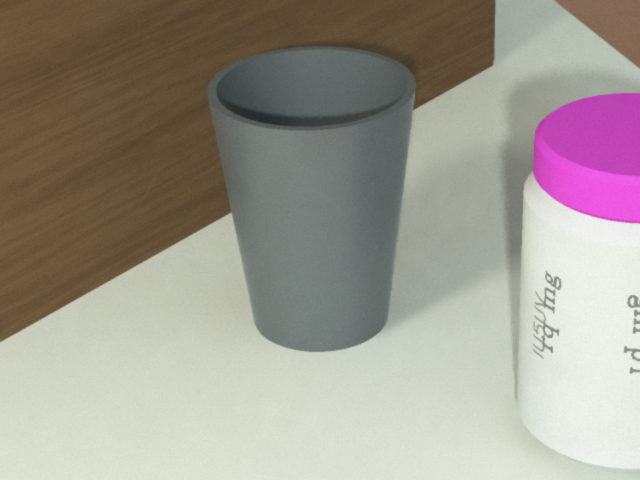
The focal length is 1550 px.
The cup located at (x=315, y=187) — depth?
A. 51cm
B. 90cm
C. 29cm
A
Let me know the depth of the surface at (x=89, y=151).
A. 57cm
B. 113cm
A
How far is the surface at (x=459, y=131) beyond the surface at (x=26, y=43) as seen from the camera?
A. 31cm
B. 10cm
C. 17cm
C
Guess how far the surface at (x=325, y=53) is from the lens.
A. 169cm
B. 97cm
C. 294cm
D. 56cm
D
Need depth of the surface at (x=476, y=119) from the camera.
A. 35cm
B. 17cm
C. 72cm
C
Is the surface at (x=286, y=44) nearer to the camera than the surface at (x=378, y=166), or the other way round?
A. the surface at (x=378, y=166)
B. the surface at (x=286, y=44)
A
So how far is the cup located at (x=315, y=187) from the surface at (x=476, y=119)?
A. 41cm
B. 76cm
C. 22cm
C
